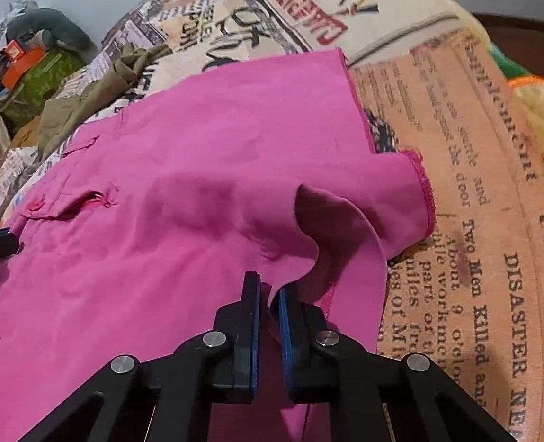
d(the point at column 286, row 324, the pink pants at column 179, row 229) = 7.8 centimeters
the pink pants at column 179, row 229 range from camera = 14.0 centimeters
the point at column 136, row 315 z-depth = 12.5 centimeters
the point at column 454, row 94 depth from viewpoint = 17.4 centimeters
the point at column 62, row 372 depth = 11.2 centimeters
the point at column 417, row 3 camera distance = 22.1 centimeters
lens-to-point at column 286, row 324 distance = 8.8 centimeters
